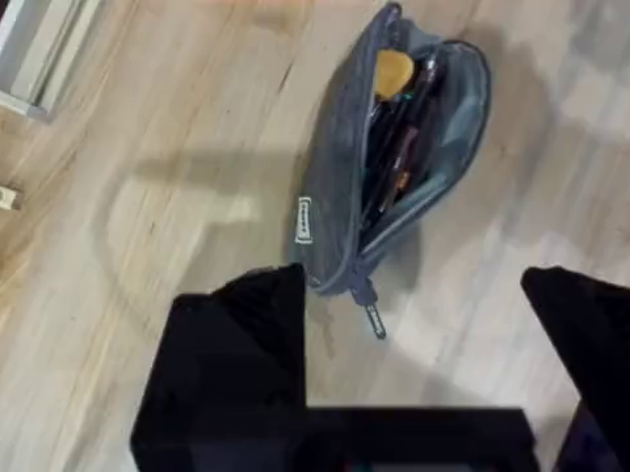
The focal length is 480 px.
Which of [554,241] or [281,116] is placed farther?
[554,241]

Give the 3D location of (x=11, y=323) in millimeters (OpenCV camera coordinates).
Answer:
(-258, 74, 400)

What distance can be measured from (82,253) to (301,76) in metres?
0.24

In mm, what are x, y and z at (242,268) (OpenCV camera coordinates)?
(-65, 28, 421)

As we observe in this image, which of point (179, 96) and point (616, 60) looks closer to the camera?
point (179, 96)

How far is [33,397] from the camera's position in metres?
0.40

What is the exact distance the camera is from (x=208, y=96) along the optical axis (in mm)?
413

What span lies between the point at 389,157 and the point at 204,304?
27.1cm

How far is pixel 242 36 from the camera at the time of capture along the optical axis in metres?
0.41

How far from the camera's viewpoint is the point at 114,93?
0.40 m

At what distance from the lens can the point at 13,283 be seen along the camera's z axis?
15.72 inches

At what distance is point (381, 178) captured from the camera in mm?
389

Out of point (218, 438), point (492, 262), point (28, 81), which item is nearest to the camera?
point (218, 438)

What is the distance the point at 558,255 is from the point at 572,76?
167 mm

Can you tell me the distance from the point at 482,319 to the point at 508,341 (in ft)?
0.11

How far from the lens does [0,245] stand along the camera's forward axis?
1.303ft

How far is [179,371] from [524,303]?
399 mm

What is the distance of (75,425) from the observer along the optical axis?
407mm

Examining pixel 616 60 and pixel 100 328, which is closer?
pixel 100 328

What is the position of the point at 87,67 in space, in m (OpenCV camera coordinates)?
(-0.192, -0.142, 0.401)

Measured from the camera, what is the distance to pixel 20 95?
384 mm

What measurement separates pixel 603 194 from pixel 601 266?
6.9 centimetres

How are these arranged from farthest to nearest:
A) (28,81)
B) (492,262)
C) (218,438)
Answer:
(492,262)
(28,81)
(218,438)
